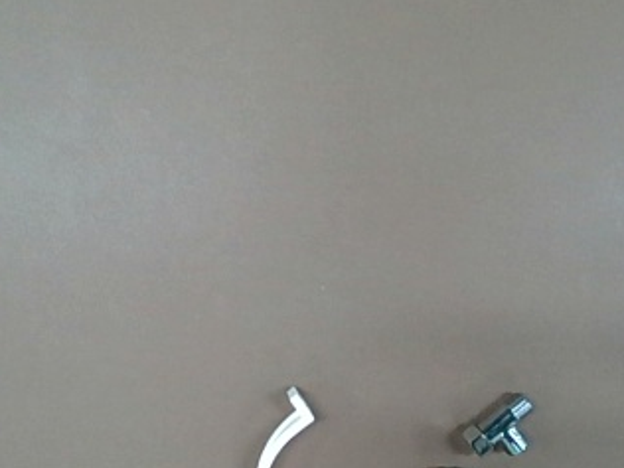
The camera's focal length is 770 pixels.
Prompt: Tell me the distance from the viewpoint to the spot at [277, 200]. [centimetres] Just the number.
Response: 60.7

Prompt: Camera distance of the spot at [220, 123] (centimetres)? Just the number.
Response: 60.6

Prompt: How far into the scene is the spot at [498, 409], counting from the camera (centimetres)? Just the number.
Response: 61.0

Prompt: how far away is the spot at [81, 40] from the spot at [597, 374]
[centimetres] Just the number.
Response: 48.5

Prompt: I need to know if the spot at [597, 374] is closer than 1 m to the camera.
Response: Yes

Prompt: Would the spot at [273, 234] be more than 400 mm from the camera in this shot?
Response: Yes

